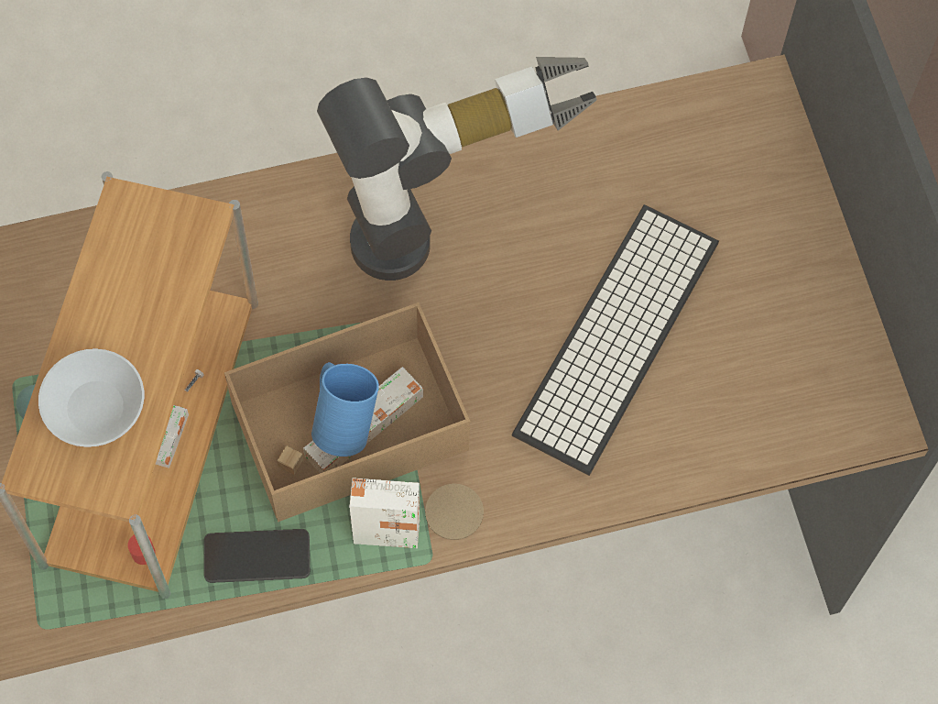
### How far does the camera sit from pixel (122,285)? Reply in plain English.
Close to 2.8 meters.

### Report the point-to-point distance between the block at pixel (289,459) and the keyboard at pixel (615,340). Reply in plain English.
About 0.5 meters apart.

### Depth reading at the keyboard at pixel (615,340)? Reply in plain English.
Around 3.2 meters.

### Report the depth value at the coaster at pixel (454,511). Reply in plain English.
It's 3.1 meters away.

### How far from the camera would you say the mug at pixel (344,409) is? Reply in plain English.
Looks like 2.9 meters.

